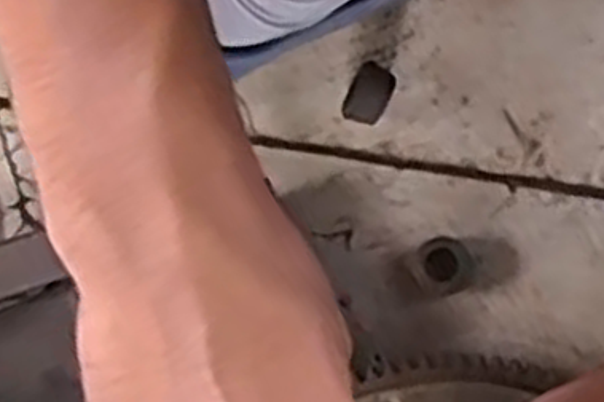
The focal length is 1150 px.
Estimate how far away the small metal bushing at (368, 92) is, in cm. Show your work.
Edge pixels: (380, 64), (354, 122)
True size ~ 3.6 cm
Size in the image = sqrt((380 - 354)**2 + (122 - 64)**2) = 64 px
Depth = focal length * true size / size in the image = 1150 * 3.6 / 64 = 64.7 cm
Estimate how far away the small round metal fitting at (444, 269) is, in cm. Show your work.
Edge pixels: (416, 264), (474, 265)
True size ~ 3.2 cm
Size in the image = sqrt((474 - 416)**2 + (265 - 264)**2) = 58 px
Depth = focal length * true size / size in the image = 1150 * 3.2 / 58 = 63.4 cm
